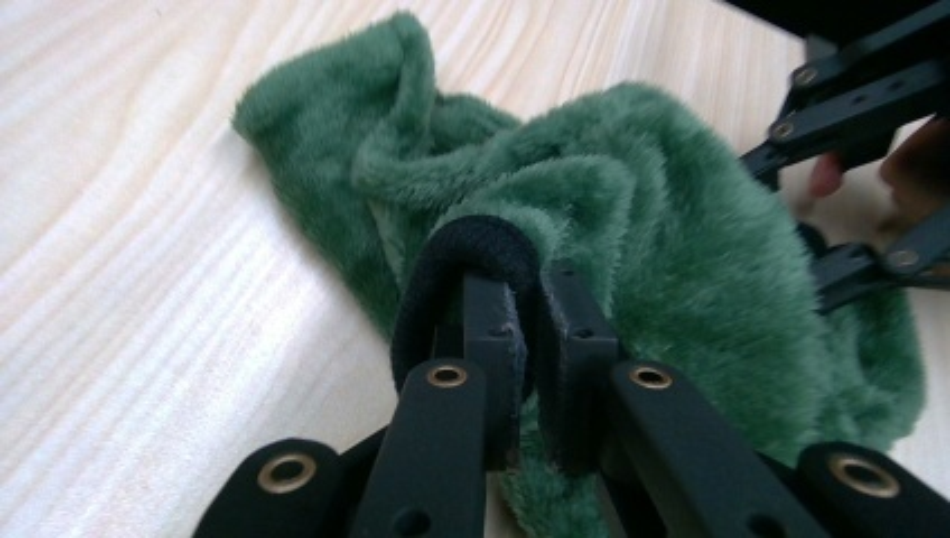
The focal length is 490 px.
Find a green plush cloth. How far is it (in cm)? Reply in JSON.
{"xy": [686, 299], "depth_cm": 12.0}
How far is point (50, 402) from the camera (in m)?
0.13
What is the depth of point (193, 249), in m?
0.15
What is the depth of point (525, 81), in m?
0.23
